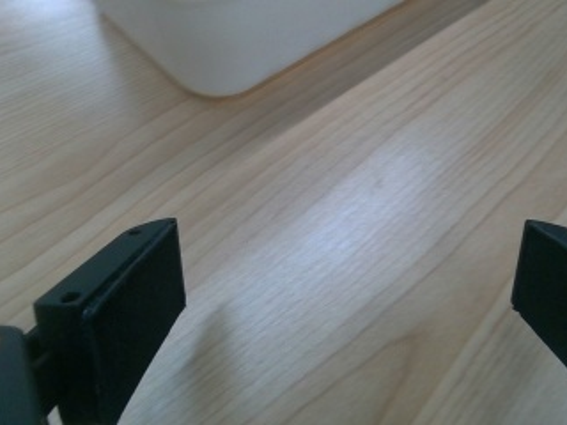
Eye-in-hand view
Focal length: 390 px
### From the camera's point of view, how much farther is the point at (302, 179) than the point at (110, 335)?
a: 32.8 centimeters b: 66.7 centimeters c: 16.1 centimeters d: 7.9 centimeters
d

### Could you check if the tub at (233, 45) is closer to the camera than 7 centimeters?
a: No b: Yes
a

### As seen in the photo, which lies farther from the camera: the point at (321, 294) or the point at (195, 200)?
a: the point at (321, 294) b: the point at (195, 200)
b

### Could you tell me how far apart the tub at (233, 45) and the point at (279, 18) really are?
a: 0.9 centimeters b: 0.4 centimeters c: 4.3 centimeters d: 2.0 centimeters
d

### In this picture, how far from the camera is the point at (443, 154)?
a: 14.9 centimeters b: 24.5 centimeters c: 40.2 centimeters
a

### Looking at this photo, what's the depth of the point at (438, 137)?
a: 10.4 centimeters b: 15.4 centimeters c: 22.8 centimeters d: 33.8 centimeters
b

### Could you estimate how far the point at (279, 18) is from the camera?
a: 22.2 centimeters b: 14.1 centimeters c: 9.0 centimeters
b

